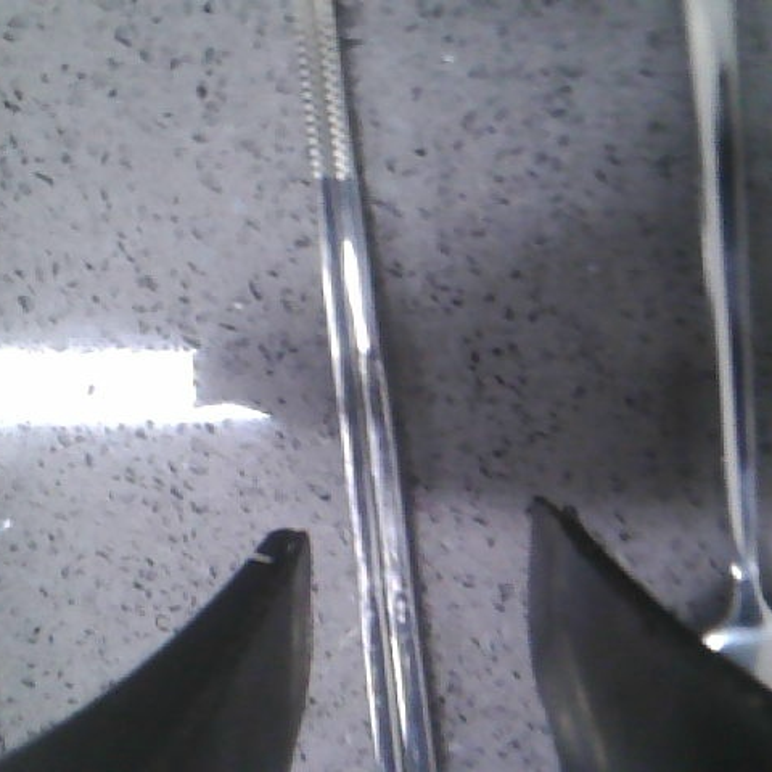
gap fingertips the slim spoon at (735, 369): 84 mm
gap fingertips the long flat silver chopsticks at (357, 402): 54 mm
